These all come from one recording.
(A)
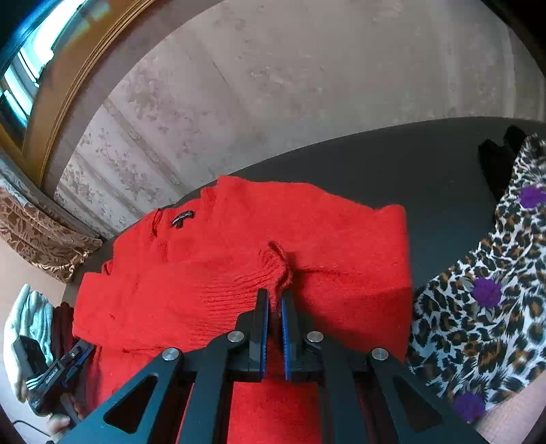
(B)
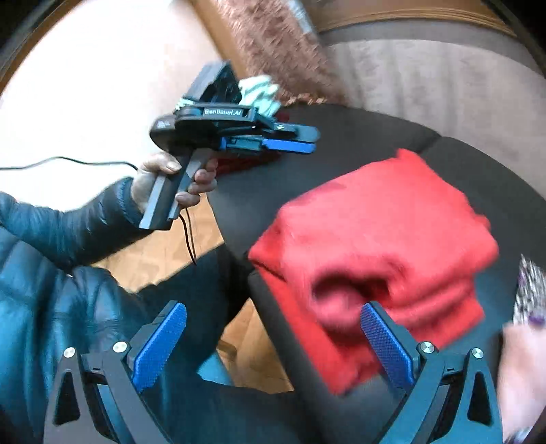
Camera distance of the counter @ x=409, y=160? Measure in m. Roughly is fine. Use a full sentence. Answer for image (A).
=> Judging by eye, the counter @ x=409, y=160 is 0.21 meters from the camera.
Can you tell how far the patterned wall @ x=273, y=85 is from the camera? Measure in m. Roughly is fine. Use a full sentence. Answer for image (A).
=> Judging by eye, the patterned wall @ x=273, y=85 is 0.22 meters from the camera.
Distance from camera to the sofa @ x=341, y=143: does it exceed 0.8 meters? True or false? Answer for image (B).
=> False.
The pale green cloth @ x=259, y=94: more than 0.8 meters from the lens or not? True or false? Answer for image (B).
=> False.
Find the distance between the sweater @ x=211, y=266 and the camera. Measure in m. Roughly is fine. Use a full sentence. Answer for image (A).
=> Relative to the camera, the sweater @ x=211, y=266 sits at a depth of 0.20 meters.
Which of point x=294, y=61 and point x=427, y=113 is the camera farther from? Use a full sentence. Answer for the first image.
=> In terms of distance to the camera, between point x=294, y=61 and point x=427, y=113 the larger belongs to point x=427, y=113.
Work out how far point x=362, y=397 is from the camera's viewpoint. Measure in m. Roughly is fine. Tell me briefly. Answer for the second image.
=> Point x=362, y=397 sits 0.15 meters from the camera.
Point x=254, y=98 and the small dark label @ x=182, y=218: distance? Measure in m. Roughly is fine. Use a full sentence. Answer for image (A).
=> The distance from point x=254, y=98 to the small dark label @ x=182, y=218 is 0.20 meters.
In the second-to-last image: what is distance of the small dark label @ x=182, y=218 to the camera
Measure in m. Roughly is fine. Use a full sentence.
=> From where the picture was taken, the small dark label @ x=182, y=218 is about 0.29 meters away.
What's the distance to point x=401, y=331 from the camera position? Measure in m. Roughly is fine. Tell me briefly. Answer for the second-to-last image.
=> The z-distance from the camera to point x=401, y=331 is 0.11 meters.
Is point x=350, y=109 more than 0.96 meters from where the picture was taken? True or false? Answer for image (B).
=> False.
